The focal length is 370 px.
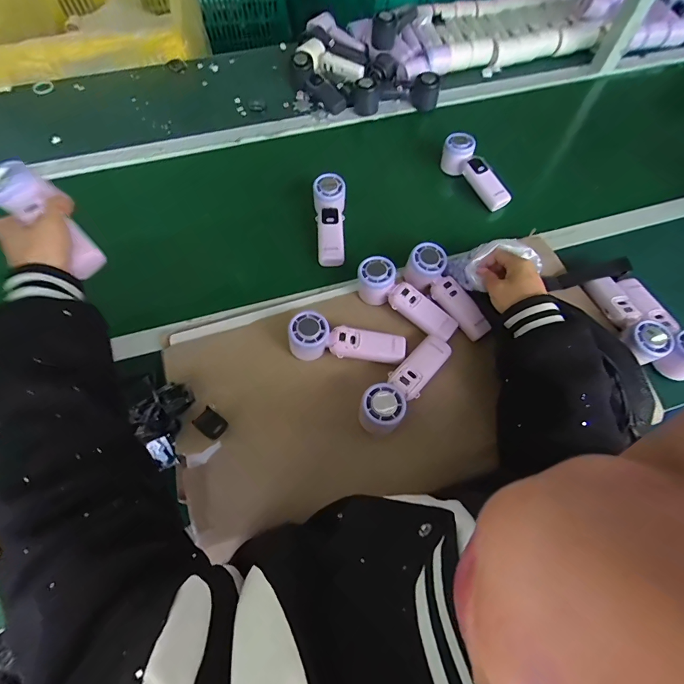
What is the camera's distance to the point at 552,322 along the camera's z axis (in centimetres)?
45.5

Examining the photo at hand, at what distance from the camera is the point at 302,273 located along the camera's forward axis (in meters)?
0.89

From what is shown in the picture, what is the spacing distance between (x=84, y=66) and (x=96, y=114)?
16.7 cm

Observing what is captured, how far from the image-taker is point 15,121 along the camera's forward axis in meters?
0.80

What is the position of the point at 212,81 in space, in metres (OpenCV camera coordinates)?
(-0.298, -0.601, 0.859)

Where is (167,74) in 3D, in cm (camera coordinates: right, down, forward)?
(-40.4, -61.9, 86.4)

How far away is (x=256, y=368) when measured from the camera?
1.753 ft

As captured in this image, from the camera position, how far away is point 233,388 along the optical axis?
52.5 centimetres

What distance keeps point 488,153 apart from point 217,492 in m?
1.42

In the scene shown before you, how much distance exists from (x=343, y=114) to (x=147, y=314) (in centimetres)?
67.9

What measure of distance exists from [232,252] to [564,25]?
96.2cm

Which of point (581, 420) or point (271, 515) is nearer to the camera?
point (581, 420)

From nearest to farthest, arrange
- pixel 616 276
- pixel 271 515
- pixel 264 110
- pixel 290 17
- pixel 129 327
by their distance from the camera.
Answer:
pixel 271 515 < pixel 616 276 < pixel 264 110 < pixel 129 327 < pixel 290 17

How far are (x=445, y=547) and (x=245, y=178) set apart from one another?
827 millimetres

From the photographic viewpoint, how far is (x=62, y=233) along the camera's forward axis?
38.3 centimetres

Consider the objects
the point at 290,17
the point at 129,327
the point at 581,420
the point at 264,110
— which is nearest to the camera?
the point at 581,420

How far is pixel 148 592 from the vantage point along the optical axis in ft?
0.69

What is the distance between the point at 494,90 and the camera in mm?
973

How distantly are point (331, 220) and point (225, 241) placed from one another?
0.39 m

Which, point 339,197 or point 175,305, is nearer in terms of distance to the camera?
point 339,197

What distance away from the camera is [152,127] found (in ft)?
2.58

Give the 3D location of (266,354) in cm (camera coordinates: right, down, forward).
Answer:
(-11.0, 1.9, 54.2)
